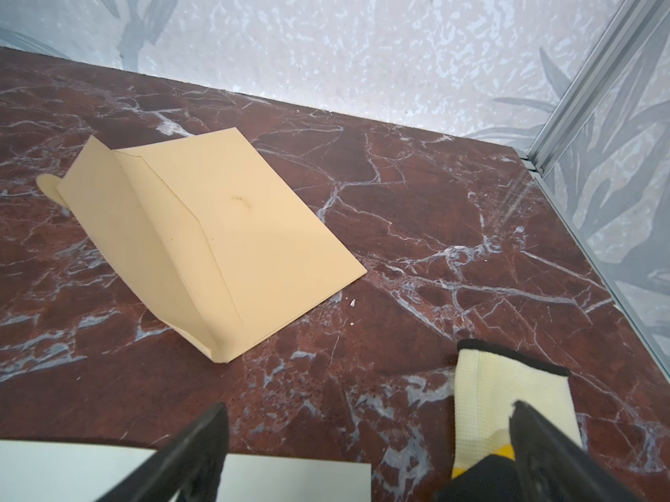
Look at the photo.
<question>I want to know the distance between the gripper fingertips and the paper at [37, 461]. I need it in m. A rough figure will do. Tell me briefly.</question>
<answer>0.15 m, roughly.</answer>
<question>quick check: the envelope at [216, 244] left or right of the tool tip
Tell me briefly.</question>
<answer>Left, judging by the image.</answer>
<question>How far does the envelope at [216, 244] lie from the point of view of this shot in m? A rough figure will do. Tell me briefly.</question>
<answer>About 0.21 m from the camera.</answer>
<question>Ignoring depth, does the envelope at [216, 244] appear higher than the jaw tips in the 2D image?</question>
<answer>Yes.</answer>
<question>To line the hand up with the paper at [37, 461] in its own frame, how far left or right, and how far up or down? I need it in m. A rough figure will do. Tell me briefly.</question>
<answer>Go 0.14 m to the left and 0.04 m down.</answer>
